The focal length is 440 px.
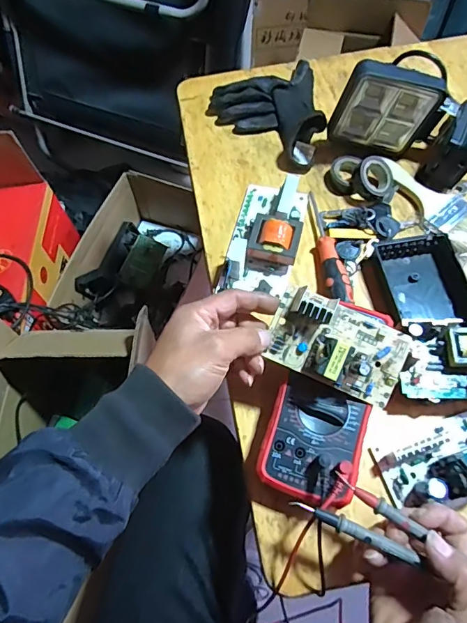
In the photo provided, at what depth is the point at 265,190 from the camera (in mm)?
558

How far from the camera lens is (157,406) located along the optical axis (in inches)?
12.83

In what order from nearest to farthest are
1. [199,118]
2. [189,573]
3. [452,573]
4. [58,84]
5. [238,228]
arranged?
[452,573] < [189,573] < [238,228] < [199,118] < [58,84]

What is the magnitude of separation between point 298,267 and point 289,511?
10.18 inches

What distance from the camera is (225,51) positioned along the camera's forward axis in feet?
2.592

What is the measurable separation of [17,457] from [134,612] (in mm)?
264

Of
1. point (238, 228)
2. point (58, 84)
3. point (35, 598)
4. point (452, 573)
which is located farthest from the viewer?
point (58, 84)

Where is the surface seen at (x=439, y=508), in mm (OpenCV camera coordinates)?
(163, 156, 351)

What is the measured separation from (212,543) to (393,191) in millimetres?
457

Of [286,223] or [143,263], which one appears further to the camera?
[143,263]

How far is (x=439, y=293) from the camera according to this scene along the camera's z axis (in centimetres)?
49.0

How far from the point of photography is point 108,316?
3.564 ft

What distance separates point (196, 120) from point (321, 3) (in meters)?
0.735

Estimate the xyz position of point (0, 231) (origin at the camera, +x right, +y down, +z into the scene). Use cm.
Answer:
(-47.9, -16.6, 91.3)

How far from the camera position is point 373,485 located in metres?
0.414

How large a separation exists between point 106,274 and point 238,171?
1.595 feet

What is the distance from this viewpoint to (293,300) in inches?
15.53

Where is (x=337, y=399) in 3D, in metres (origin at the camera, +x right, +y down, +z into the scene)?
(0.095, 0.081, 0.405)

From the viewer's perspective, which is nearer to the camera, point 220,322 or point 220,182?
point 220,322

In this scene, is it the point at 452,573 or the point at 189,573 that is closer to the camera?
the point at 452,573

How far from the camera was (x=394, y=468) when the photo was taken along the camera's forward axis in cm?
41.3

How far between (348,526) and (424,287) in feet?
0.909

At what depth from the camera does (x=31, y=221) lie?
0.901 metres
